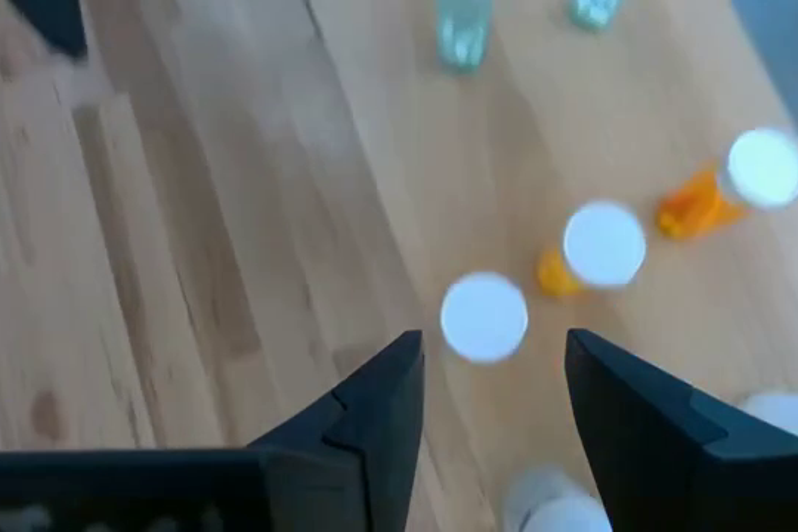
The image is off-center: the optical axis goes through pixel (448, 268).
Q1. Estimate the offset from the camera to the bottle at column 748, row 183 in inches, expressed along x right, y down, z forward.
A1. (3.7, -1.1, 6.1)

